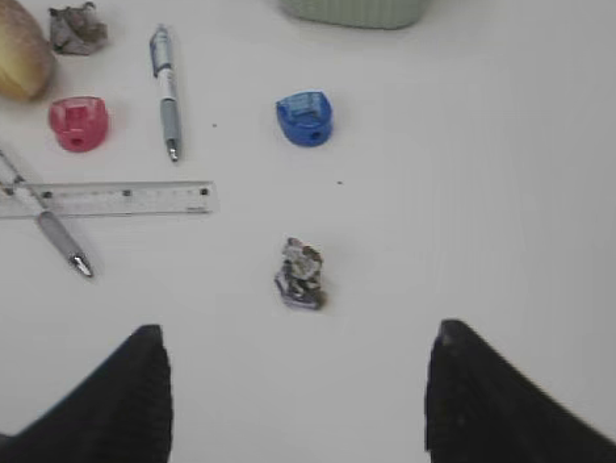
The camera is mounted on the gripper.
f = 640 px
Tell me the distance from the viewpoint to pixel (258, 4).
54.3 cm.

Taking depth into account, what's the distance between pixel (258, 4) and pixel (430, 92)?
~17.4 cm

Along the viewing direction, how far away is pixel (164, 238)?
Around 40.7 cm.

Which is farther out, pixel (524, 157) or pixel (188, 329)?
That would be pixel (524, 157).

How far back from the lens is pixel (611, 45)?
I'd say 50.3 cm.

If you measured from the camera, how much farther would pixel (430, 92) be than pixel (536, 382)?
It's 12.7 cm deeper.

